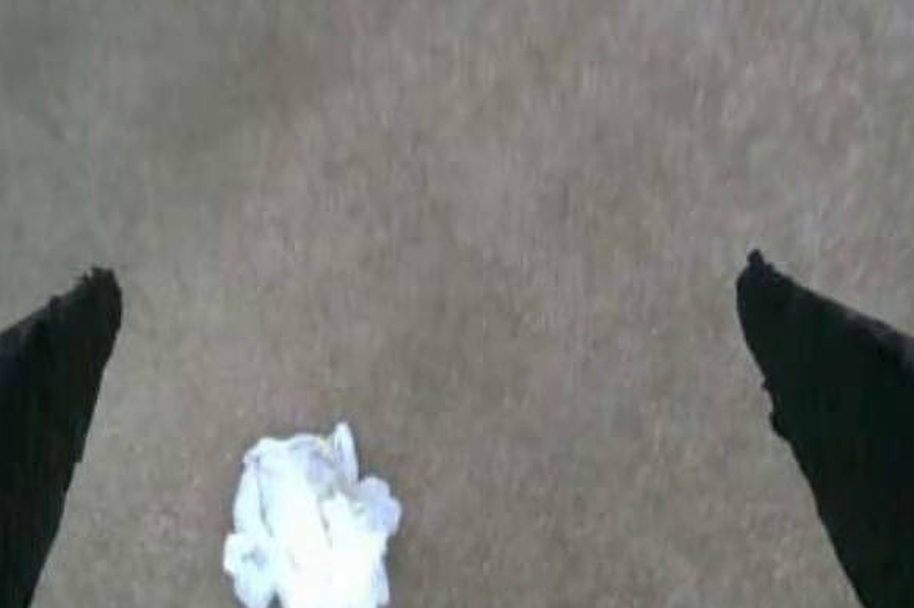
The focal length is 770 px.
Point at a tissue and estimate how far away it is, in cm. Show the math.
Pixel: (312, 568)
Opposite edges: (221, 554), (387, 579)
Size in pixels = √((387 - 221)² + (579 - 554)²) = 168 px
True size ≈ 7.2 cm
Distance from the camera = focal length × true size / size in pixels = 770 × 7.2 / 168 = 33.0 cm
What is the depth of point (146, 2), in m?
0.384
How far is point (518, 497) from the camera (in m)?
0.345
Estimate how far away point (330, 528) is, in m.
0.311
